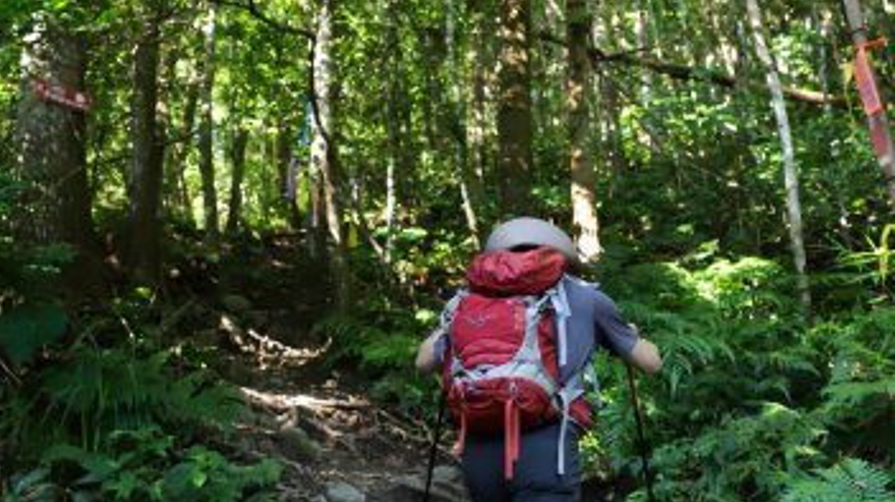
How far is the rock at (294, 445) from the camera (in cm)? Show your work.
Opposite edges: (277, 428), (317, 463)
Actual span: about 35.7 cm
Span in pixels = sqrt((317 - 277)^2 + (463 - 428)^2) = 53 px
Focal length: about 920 px
Distance = focal length * actual span / span in pixels = 920 * 35.7 / 53 = 619.7 cm
